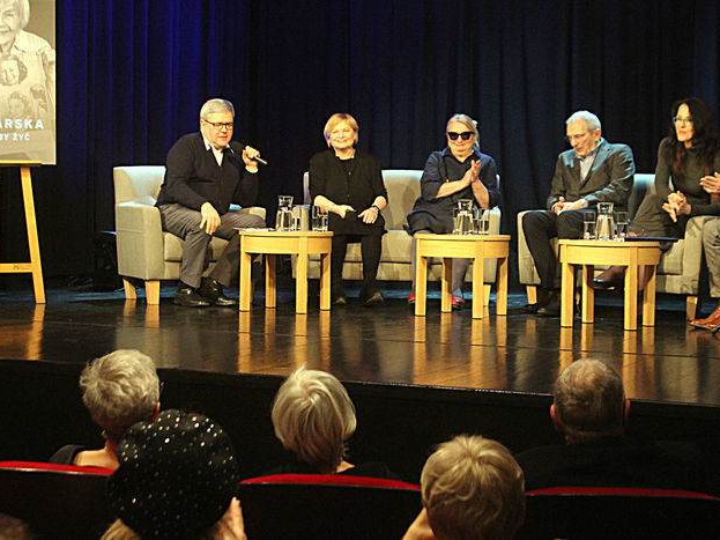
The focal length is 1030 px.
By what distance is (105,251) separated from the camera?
287 inches

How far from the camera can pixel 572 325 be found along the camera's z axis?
5492mm

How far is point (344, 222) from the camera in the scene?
259 inches

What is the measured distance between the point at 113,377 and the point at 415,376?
144cm

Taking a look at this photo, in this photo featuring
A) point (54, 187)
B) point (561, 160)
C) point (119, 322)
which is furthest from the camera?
point (54, 187)

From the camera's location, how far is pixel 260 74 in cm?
881

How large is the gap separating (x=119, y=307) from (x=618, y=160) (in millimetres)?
3145

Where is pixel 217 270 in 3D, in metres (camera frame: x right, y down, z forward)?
(-0.88, 0.00, 6.43)

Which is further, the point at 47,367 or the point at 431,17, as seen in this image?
the point at 431,17

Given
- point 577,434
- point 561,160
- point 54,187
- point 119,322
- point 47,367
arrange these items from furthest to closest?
point 54,187 > point 561,160 > point 119,322 > point 47,367 > point 577,434

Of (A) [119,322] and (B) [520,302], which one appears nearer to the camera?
(A) [119,322]

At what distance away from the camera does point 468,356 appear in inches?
165

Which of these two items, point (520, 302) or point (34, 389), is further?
point (520, 302)

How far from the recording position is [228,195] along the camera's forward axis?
264 inches

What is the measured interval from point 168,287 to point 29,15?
2.46 m

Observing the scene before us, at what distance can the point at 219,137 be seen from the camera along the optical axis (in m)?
6.57

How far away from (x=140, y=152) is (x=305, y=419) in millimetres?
6358

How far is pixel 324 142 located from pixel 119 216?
2560 mm

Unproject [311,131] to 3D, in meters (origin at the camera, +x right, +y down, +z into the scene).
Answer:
(-0.41, -1.18, 8.78)

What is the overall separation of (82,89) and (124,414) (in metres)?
5.89

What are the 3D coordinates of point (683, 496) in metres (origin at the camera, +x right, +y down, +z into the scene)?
(0.56, 0.40, 1.77)

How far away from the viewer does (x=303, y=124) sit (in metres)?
8.77

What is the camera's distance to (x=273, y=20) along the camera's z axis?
873 centimetres
